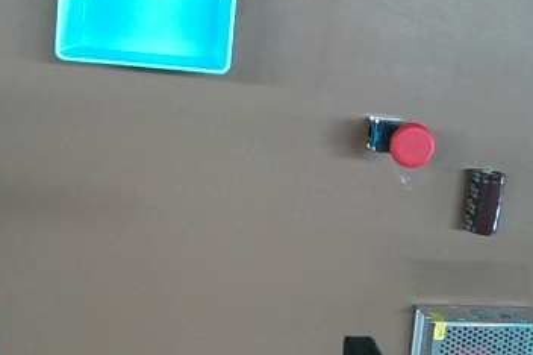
Q: tool tip to the red button near (412, 140), distance please
(A) 144.0cm
(B) 39.3cm
(C) 75.3cm
(D) 275.5cm
A: B
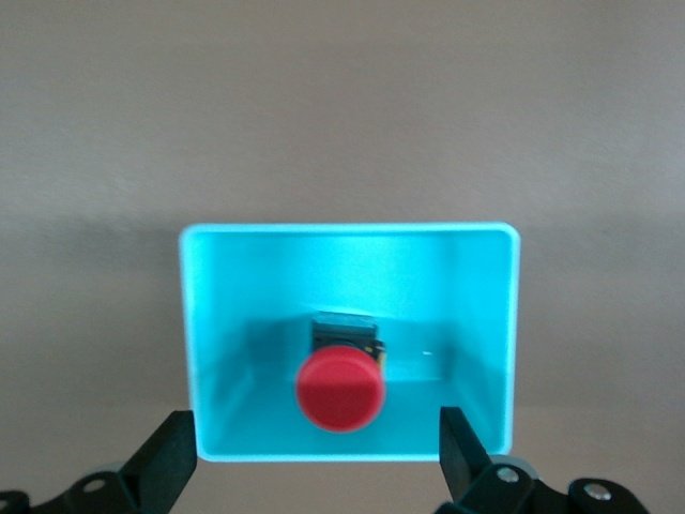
Q: tool tip to the red button near (340, 386), distance please
Answer in centimetres.
A: 2.5cm
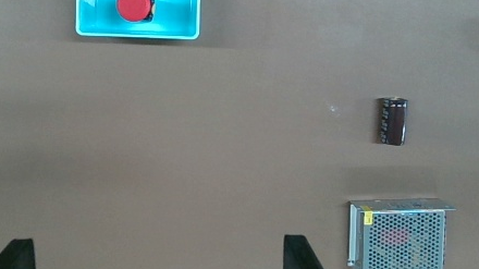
Q: tool tip to the red button near (133, 1), distance please
(A) 18.2cm
(B) 36.5cm
(C) 73.3cm
A: B
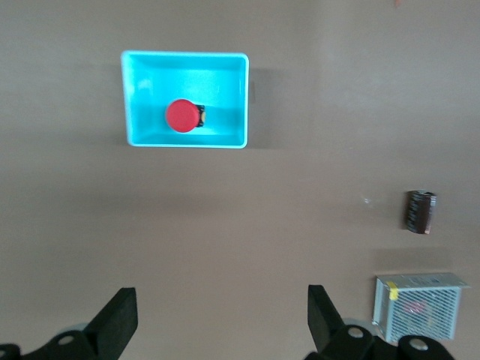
Q: tool tip to the red button near (182, 112), distance please
(A) 16.7cm
(B) 24.3cm
A: B
